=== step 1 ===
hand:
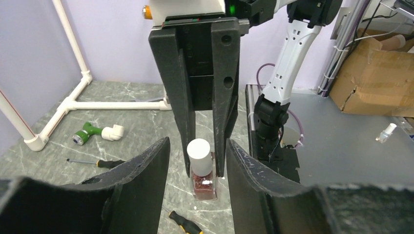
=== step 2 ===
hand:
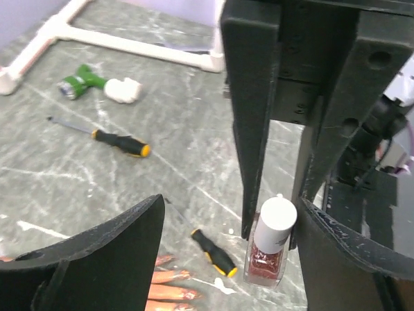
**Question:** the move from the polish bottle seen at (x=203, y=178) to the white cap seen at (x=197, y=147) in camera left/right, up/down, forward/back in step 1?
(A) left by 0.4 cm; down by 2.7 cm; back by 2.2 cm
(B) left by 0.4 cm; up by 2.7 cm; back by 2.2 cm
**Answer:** B

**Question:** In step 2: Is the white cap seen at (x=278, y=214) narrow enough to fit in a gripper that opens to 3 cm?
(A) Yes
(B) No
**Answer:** A

